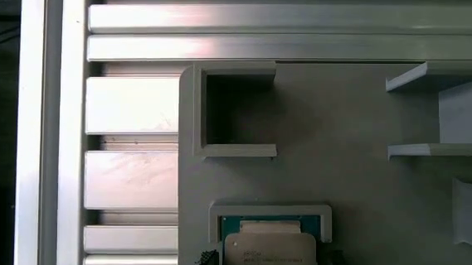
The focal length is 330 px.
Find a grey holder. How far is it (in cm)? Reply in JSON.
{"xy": [471, 92], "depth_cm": 14.5}
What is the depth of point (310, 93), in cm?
17.1
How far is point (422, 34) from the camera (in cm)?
17.9
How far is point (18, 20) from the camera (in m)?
0.862
